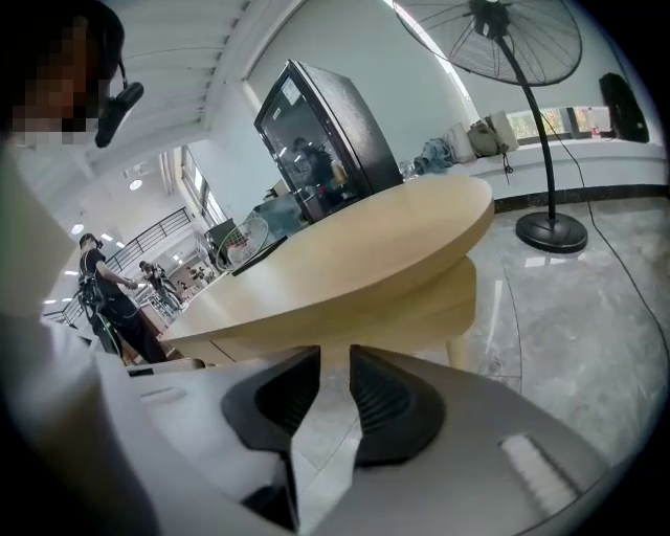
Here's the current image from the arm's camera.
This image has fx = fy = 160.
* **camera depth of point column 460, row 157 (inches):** 28.8
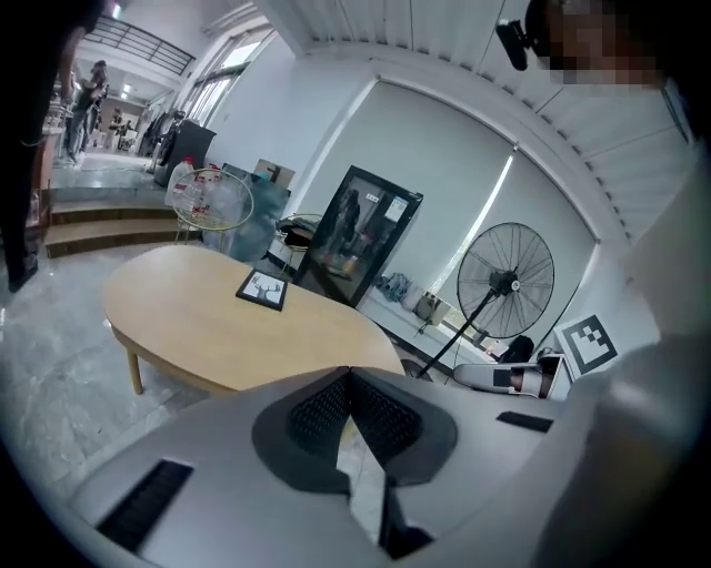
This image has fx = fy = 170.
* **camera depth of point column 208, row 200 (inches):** 46.9
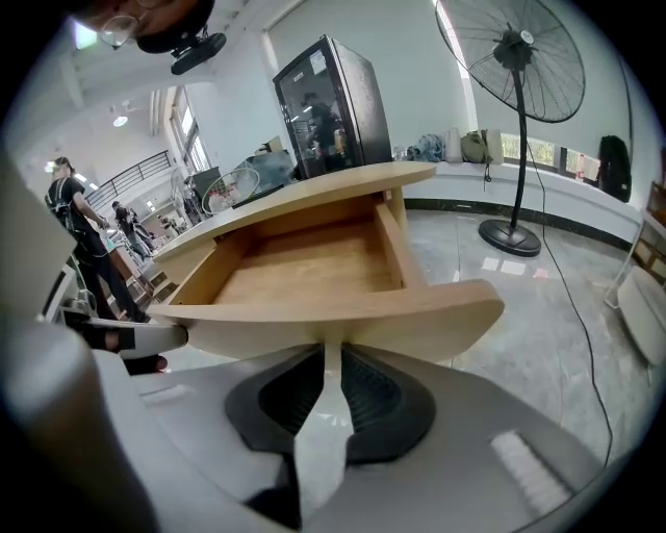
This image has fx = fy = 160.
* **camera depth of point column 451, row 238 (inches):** 31.6
